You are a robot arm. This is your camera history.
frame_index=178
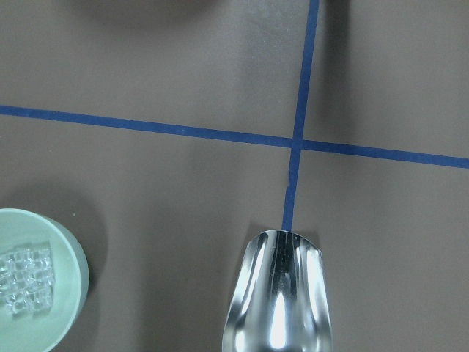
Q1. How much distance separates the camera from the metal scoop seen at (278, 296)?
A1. 315 millimetres

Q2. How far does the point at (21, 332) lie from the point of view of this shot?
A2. 339 millimetres

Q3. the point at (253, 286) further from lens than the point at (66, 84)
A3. No

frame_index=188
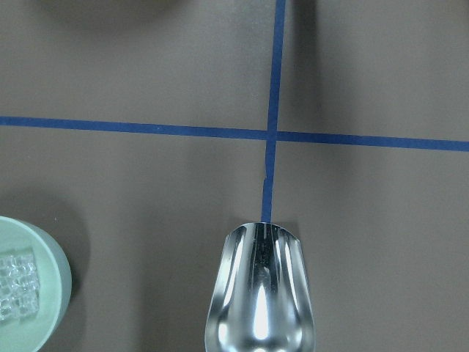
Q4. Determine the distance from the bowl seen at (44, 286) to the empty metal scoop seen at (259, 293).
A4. 226 millimetres

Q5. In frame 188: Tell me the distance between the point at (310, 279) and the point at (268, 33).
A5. 259 millimetres

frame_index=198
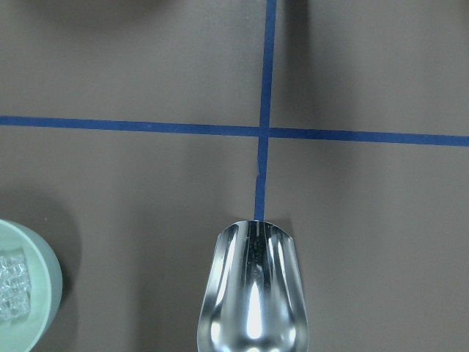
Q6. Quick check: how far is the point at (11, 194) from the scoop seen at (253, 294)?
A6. 275 millimetres

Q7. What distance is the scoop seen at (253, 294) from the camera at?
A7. 311 millimetres

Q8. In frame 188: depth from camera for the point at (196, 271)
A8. 349 millimetres

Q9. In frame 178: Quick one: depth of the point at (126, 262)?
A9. 353 millimetres

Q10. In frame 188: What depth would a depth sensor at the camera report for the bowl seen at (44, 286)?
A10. 354 millimetres

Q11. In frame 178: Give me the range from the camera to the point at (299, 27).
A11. 358 millimetres

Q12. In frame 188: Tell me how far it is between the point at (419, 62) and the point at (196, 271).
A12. 315 millimetres

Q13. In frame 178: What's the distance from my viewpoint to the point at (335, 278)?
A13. 342 millimetres

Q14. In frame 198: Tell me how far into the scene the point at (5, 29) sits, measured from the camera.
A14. 370 millimetres

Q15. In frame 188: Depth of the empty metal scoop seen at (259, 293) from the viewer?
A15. 315 millimetres

